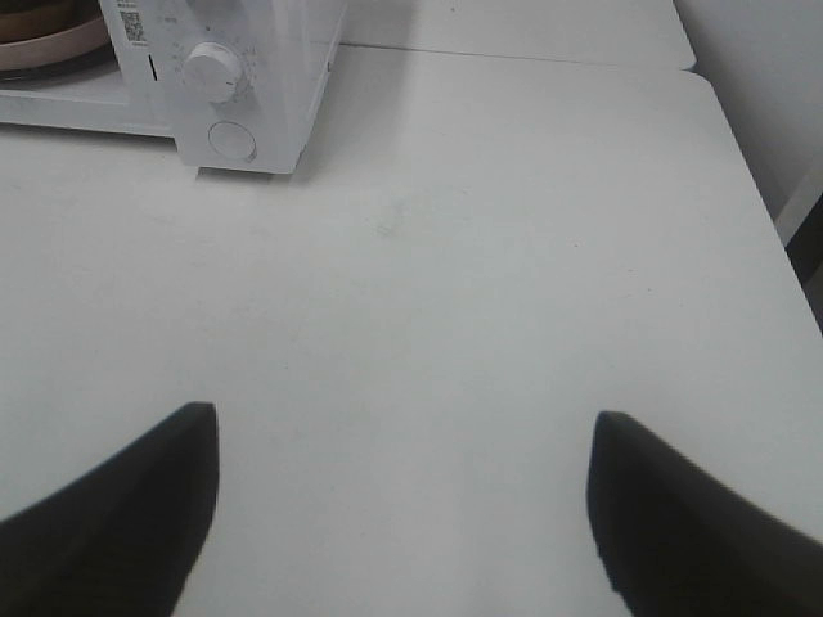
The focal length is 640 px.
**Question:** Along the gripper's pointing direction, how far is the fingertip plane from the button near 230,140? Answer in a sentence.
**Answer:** The forward offset of the button near 230,140 from the gripper's fingertips along the gripper's pointing direction is 40.9 centimetres.

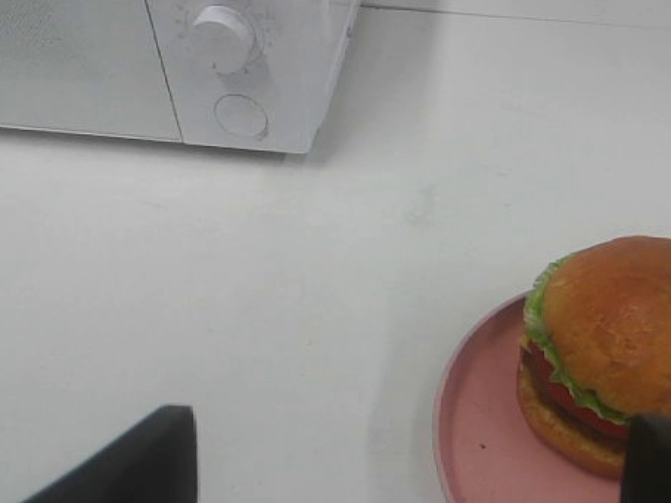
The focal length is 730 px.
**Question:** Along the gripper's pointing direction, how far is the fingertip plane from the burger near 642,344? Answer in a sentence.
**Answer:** The forward offset of the burger near 642,344 from the gripper's fingertips along the gripper's pointing direction is 18.4 centimetres.

